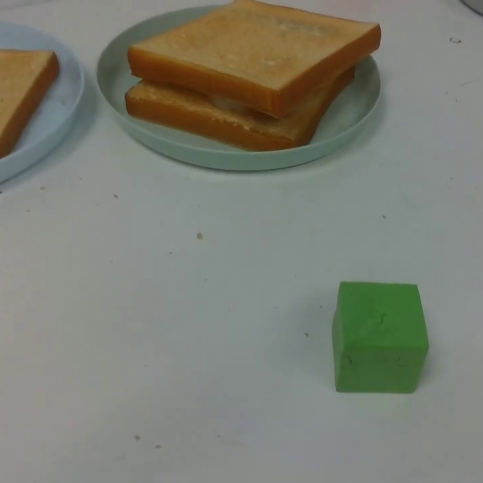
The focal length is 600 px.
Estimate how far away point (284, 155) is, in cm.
34.8
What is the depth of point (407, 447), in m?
0.245
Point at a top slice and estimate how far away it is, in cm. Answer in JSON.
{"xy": [257, 52], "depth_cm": 35.9}
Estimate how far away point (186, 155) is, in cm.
34.5
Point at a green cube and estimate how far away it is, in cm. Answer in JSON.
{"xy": [380, 336], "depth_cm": 23.9}
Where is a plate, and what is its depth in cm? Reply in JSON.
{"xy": [183, 146], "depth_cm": 34.0}
